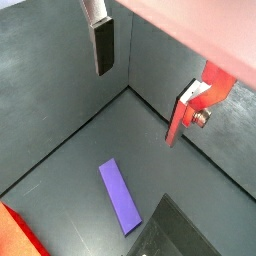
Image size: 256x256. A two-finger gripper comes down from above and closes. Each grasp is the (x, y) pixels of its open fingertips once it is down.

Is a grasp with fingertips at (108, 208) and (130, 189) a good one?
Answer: Yes

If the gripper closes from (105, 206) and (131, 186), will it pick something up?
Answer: Yes

